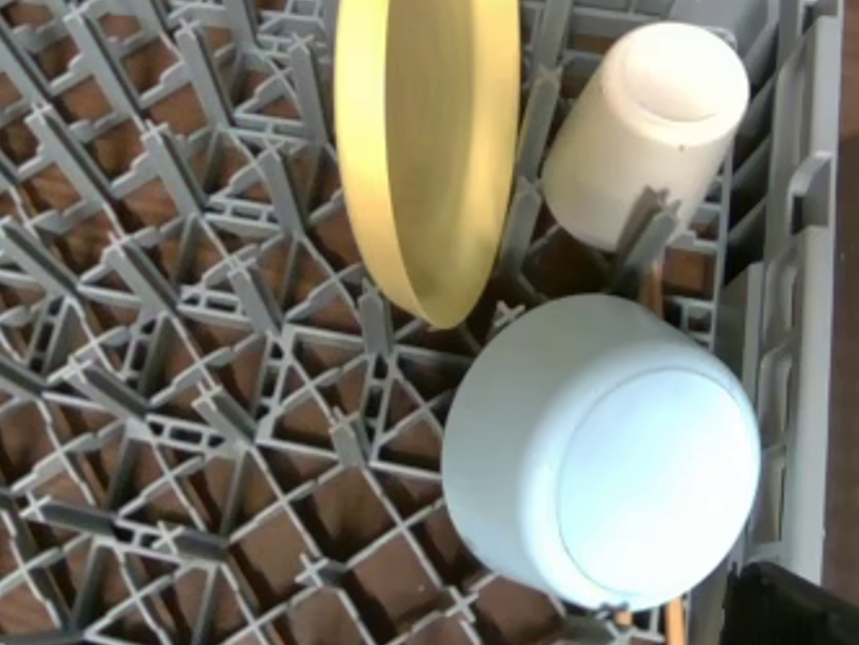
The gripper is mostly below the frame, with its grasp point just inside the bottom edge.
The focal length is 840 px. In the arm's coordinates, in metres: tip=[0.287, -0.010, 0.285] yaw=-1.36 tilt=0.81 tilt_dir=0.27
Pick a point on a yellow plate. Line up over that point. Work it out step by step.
Yellow plate: at (425, 84)
Where the gripper would land: (365, 620)
Gap right in the picture ≈ 0.027 m
Gap up in the picture ≈ 0.214 m
Picture right, in the arm's axes = (cos(yaw), sin(yaw)) = (cos(-1.36), sin(-1.36)) = (0.209, -0.978)
Picture up, in the arm's axes = (-sin(yaw), cos(yaw)) = (0.978, 0.209)
Move = gap right × picture right + gap up × picture up = 0.027 × (0.209, -0.978) + 0.214 × (0.978, 0.209) = (0.215, 0.018) m
Goal = tip + move = (0.287, -0.010) + (0.215, 0.018) = (0.502, 0.008) m
Length of the move = √(0.215² + 0.018²) = 0.216 m
Lined up to begin with (within 0.02 m)? 0.216 ≥ 0.02, so no
